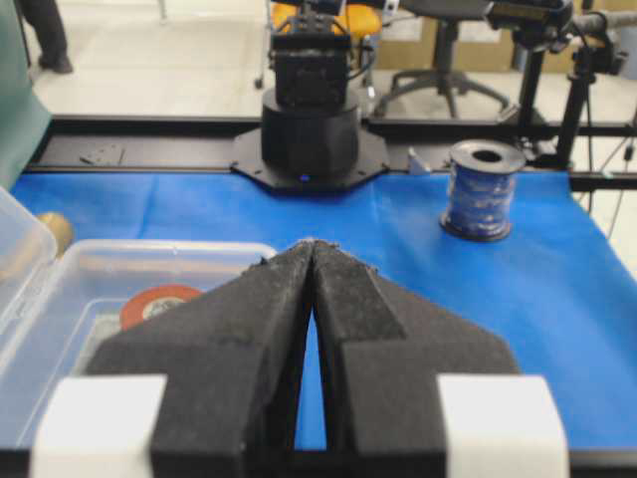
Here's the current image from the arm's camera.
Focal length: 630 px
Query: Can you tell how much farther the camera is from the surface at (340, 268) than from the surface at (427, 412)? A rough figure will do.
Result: About 0.06 metres.
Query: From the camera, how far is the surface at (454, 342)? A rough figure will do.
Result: About 0.09 metres.
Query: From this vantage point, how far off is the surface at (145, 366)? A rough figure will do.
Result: About 0.09 metres.
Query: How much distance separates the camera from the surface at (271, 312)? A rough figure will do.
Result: About 0.11 metres.
